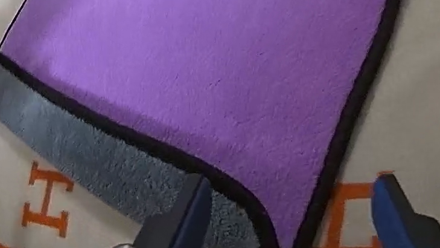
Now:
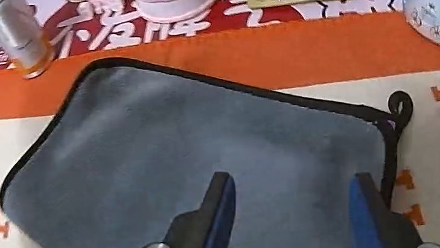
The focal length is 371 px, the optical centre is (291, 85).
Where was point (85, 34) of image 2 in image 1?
out of view
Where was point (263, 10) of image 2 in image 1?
out of view
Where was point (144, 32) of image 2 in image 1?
out of view
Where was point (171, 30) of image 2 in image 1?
out of view
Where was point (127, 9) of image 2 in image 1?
out of view
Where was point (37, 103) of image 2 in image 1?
out of view
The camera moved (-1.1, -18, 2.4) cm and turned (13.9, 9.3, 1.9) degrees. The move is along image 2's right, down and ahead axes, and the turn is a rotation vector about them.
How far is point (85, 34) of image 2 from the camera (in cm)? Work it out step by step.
Same point in image 1: out of view, so can't triangulate
Depth by eye ≈ 38.5 cm
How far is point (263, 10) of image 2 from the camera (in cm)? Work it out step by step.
Same point in image 1: out of view, so can't triangulate
Depth by eye ≈ 37.9 cm
